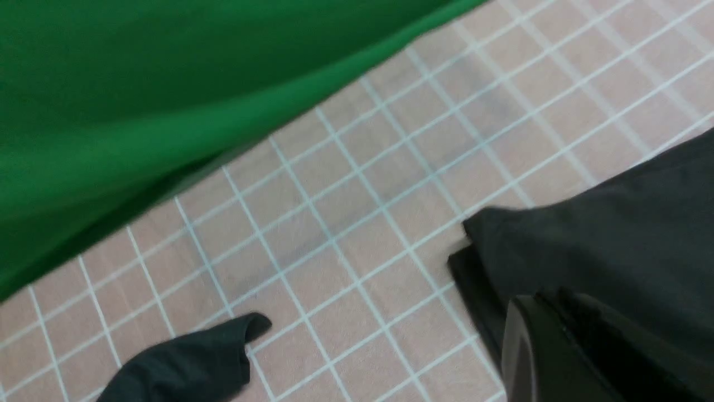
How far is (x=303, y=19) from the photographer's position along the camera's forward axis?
375 mm

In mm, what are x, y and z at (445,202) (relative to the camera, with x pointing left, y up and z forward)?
(-67, 3, 388)

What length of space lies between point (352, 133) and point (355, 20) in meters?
0.089

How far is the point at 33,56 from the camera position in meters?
0.286

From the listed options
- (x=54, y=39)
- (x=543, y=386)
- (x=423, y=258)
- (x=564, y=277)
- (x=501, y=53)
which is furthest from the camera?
(x=501, y=53)

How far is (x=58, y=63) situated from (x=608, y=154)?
0.377 meters

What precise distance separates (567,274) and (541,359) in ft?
0.867

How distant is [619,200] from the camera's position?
0.355 meters

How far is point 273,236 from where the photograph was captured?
402mm

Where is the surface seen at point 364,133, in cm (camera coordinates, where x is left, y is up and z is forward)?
(-0.5, 6.1, 41.7)

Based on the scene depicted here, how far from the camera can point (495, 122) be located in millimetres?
403

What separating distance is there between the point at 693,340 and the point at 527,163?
160mm

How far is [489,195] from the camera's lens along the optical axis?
38.4cm

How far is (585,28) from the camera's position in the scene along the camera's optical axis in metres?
0.418

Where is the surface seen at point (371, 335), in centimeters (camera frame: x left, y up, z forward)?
(-0.9, -9.4, 36.6)

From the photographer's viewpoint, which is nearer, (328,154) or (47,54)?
(47,54)

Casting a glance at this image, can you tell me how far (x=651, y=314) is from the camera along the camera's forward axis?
30.6 cm

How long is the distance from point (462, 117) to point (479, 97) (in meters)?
0.022

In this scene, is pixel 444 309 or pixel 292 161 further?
pixel 292 161

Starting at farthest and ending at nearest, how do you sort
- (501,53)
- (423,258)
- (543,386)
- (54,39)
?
(501,53)
(423,258)
(54,39)
(543,386)

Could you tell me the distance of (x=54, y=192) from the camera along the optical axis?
1.182 ft

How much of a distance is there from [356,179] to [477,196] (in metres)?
0.096
